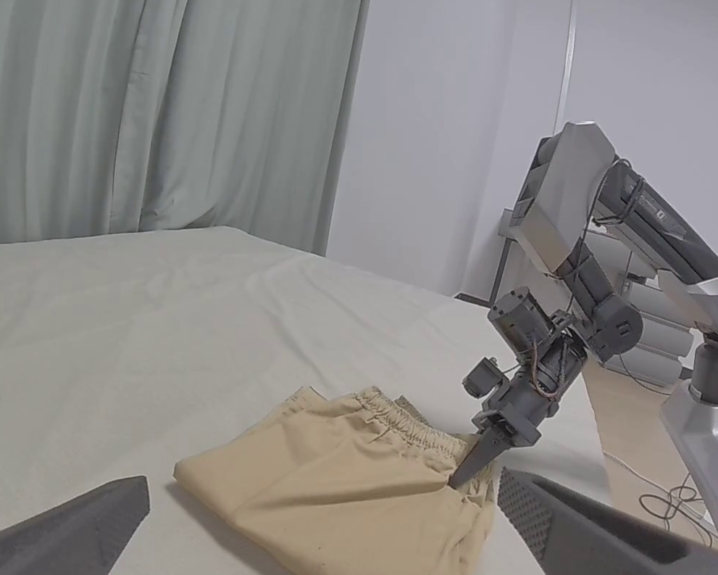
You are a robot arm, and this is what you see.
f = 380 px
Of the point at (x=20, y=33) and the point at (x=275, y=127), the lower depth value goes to the point at (x=20, y=33).
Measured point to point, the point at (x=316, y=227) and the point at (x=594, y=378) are 1.9 meters apart.
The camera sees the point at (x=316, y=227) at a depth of 2.3 meters.
